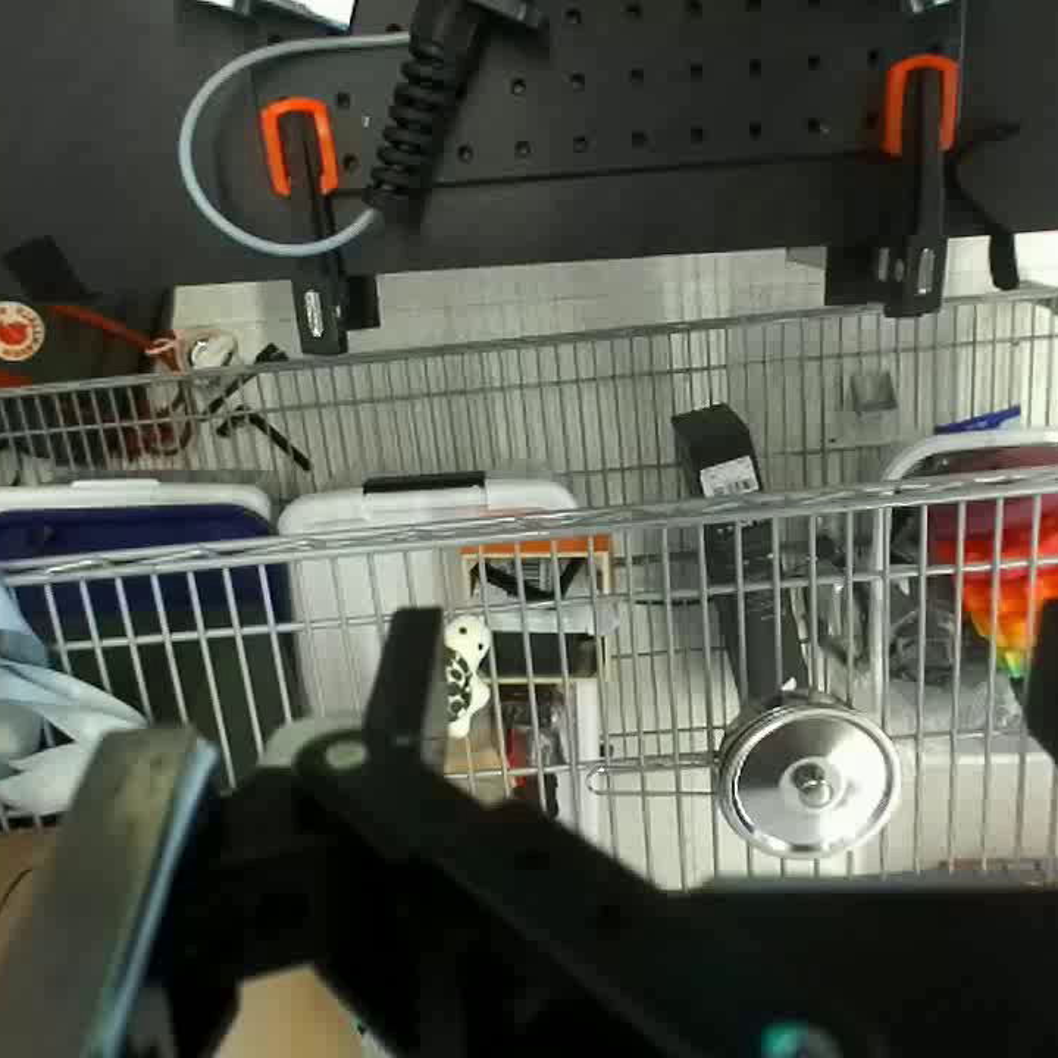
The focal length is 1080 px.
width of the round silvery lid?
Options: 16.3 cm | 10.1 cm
10.1 cm
